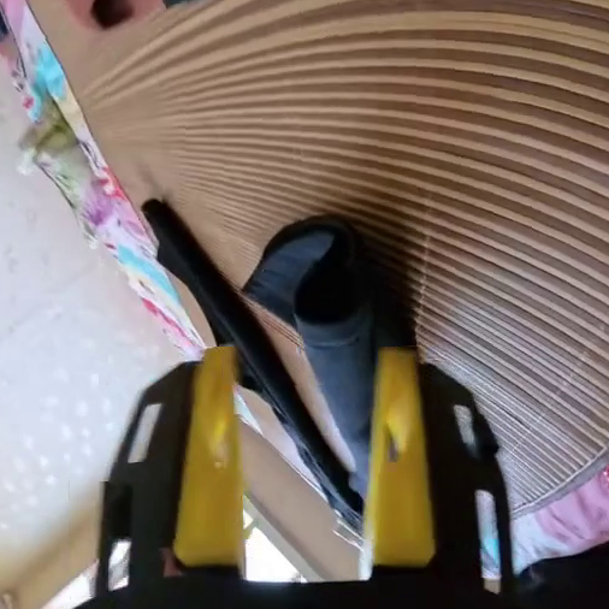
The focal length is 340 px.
Taking pixel (602, 247) as the reference, how far behind it is pixel (333, 154) in depth? Give it in cm. Roughly is fine. Number only. -> 6
Estimate the real-world distance between pixel (244, 204) and the woven bamboo mat @ (494, 130). Give it in cm. Roughly is fine. Number only. -> 17
Could you estimate how far the woven bamboo mat @ (494, 130) is from the camera? Give it in cm. Roughly is fine. Number only. -> 8
Which of pixel (196, 235) and pixel (443, 114) is at the front, depth-wise? -> pixel (443, 114)
For this image, determine the depth of pixel (244, 204). Give it in cm. Roughly is fine. Number only. -> 22
Pixel (415, 117) — depth? Give it in cm. Roughly is fine. Number only. -> 10
I'd like the distance from the camera to pixel (230, 154). Give it in cm. Roughly is fine. Number only. -> 19
What's the straight distance from pixel (196, 235) over to pixel (415, 117)? Give it in cm. Roughly is fine. Number only. -> 27
